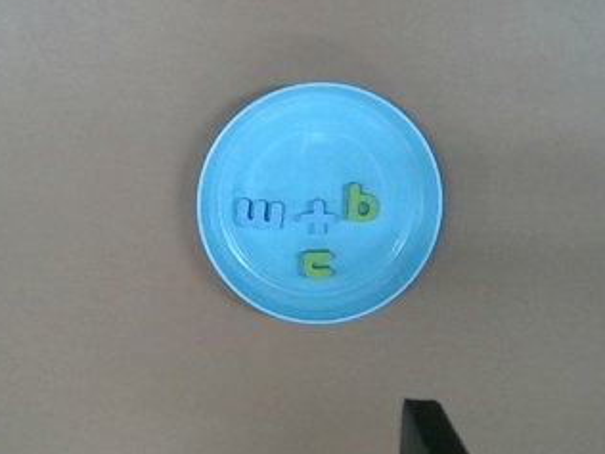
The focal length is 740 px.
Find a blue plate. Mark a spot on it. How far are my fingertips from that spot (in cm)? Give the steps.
Where the fingertips would meet: at (181, 442), depth ≈ 16.4 cm
Blue plate: at (322, 190), depth ≈ 62.3 cm
Ahead = object depth − fingertip depth = 62.3 − 16.4 = 45.9 cm
Right of the fingertips ≈ 8.9 cm
Down from the fingertips ≈ -3.8 cm
Total distance = √(ahead² + right² + down²) = √(45.9² + 8.9² + (-3.8)²) = 46.9 cm
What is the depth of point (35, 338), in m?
0.64
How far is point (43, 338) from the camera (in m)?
0.64
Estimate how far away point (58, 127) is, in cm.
62.0
